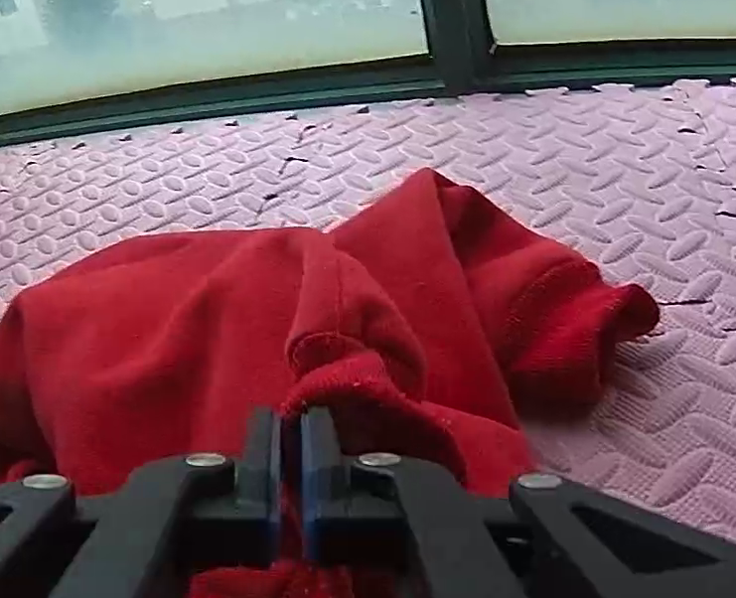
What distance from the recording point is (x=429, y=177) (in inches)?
14.03

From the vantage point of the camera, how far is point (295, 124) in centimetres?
60.2

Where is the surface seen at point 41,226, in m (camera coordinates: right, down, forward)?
(-0.253, -0.054, 0.533)

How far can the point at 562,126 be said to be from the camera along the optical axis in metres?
0.508

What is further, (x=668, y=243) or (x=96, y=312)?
(x=668, y=243)

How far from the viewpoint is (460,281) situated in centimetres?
29.6

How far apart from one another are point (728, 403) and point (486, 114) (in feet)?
1.084

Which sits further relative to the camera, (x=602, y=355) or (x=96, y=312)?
(x=602, y=355)

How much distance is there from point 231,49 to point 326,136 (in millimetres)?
192

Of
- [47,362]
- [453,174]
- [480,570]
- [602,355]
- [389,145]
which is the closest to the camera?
[480,570]

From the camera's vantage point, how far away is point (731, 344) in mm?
307

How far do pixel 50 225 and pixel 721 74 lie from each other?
55.7cm

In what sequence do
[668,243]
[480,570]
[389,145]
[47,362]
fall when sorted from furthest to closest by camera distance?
[389,145] → [668,243] → [47,362] → [480,570]

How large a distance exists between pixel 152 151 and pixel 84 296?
359 mm

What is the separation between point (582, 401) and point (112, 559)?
25.7 cm

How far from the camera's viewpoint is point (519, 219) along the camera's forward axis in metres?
0.425

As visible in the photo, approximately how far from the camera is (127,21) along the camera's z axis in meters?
0.685

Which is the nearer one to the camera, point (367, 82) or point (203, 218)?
point (203, 218)

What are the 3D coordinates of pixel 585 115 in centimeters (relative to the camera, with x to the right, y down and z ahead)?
(16.2, -13.1, 51.5)

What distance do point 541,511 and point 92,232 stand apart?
1.577ft

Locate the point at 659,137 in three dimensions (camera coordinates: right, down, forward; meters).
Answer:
(0.202, -0.107, 0.472)

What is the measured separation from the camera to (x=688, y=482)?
25.5 centimetres

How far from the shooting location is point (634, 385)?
0.989ft
